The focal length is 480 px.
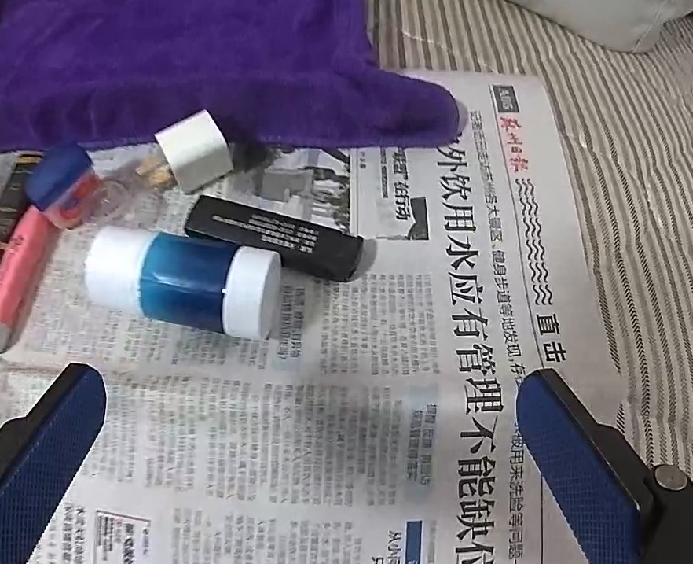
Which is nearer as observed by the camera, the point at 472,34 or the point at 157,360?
the point at 157,360

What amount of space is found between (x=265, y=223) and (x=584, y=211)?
162mm

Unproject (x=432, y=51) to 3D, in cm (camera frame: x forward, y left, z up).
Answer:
(27.8, -5.7, 14.4)

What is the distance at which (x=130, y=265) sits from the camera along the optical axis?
17.2cm

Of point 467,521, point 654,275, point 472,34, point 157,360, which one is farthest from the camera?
point 472,34

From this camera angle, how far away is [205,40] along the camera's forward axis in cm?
26.9

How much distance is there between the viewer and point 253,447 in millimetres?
175

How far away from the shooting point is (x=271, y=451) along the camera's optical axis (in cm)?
17.5

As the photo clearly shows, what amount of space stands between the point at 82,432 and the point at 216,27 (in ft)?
0.892

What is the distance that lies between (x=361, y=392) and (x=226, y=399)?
0.052 metres

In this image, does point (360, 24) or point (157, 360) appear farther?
point (360, 24)

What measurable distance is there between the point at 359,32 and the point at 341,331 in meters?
0.154

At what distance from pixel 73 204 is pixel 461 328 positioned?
187mm

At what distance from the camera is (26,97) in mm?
207

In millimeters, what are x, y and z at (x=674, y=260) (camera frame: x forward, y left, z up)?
(222, -181, 7)

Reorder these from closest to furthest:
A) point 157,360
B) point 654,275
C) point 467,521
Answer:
point 467,521 < point 157,360 < point 654,275

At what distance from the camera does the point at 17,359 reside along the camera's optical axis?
0.602 feet

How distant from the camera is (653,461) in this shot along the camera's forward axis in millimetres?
177

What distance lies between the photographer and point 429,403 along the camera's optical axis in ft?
0.600

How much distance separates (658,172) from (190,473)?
0.296m

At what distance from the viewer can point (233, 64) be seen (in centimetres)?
25.9

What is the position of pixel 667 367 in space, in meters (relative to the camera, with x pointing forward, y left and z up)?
(0.196, -0.156, -0.046)
